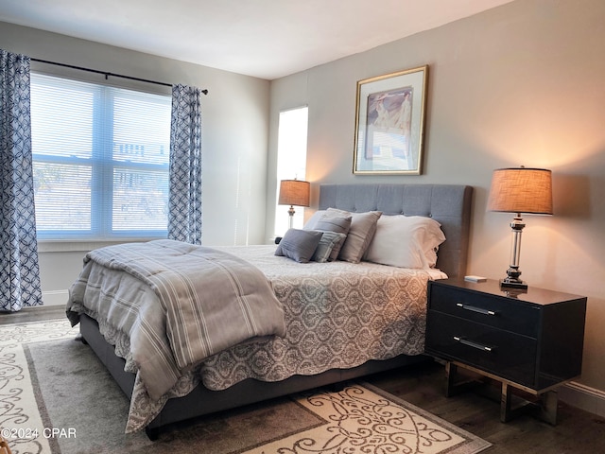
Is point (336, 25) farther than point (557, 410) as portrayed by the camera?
Yes

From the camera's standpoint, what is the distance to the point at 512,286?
2668 mm

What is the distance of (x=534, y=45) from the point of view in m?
2.90

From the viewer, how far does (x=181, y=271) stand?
2.20m

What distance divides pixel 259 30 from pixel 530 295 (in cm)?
295

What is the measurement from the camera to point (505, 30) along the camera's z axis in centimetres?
306

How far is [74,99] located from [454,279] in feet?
12.4

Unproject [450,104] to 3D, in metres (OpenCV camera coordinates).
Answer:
(1.12, -0.92, 3.42)

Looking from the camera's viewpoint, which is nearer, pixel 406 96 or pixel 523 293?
pixel 523 293

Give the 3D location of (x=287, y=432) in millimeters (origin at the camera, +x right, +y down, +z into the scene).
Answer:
(-70, 984, 2170)

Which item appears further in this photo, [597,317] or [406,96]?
[406,96]

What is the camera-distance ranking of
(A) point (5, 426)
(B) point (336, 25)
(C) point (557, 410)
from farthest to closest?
1. (B) point (336, 25)
2. (C) point (557, 410)
3. (A) point (5, 426)

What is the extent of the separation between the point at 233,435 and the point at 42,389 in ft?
3.88

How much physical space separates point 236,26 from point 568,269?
121 inches

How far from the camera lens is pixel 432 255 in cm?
327

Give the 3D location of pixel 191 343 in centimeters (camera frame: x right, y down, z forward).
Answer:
(-48, 50, 195)

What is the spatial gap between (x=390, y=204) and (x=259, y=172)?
2240 millimetres

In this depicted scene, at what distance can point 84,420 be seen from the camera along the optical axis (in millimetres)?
2186

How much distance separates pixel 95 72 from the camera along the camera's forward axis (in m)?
4.37

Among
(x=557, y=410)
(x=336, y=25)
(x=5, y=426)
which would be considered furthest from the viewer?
(x=336, y=25)

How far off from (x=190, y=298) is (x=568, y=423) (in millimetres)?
2112

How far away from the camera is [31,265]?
407cm

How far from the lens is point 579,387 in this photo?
2.67m
